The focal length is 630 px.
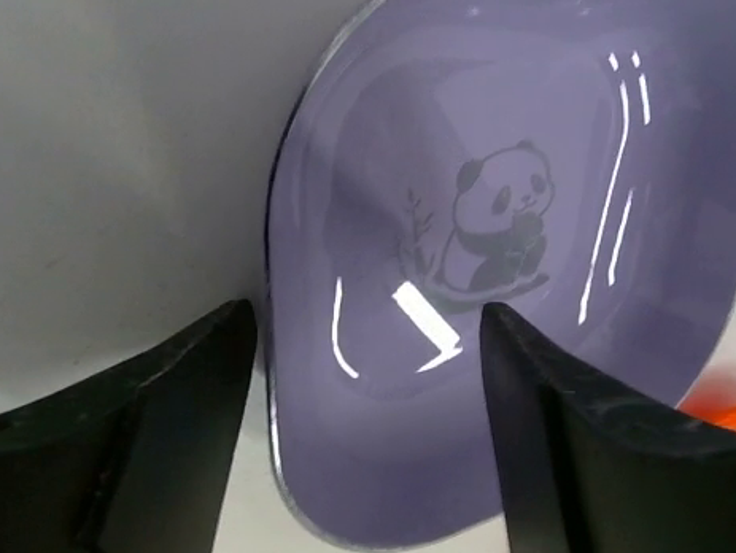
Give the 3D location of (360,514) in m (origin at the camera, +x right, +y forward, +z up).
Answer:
(-0.002, 0.168, -0.063)

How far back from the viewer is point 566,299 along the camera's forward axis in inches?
8.02

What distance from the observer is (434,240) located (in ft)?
0.552

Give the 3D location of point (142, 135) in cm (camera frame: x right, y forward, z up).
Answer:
(-4.5, 12.4, 2.8)

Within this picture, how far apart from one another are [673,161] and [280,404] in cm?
13.5

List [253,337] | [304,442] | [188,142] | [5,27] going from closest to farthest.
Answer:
[5,27] → [188,142] → [253,337] → [304,442]

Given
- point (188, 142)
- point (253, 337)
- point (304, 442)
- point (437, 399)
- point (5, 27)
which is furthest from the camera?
point (437, 399)

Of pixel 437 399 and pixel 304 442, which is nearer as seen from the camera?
pixel 304 442

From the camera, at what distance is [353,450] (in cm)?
18.1

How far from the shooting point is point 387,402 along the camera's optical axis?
0.188 meters

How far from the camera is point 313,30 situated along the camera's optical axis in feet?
0.424

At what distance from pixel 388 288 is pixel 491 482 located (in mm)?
67

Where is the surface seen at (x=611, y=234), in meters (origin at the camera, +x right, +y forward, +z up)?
(0.079, 0.200, 0.014)

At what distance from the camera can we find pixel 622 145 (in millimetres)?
184

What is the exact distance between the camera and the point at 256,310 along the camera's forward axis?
153mm

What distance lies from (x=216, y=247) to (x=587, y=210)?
0.372 ft

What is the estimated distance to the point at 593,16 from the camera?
0.515ft

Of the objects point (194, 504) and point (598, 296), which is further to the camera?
point (598, 296)

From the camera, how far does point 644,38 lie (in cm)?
16.3

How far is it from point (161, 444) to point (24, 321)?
0.057 metres

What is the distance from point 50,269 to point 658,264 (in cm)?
17.3

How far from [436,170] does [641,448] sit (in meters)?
0.107

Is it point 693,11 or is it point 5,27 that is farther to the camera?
point 693,11
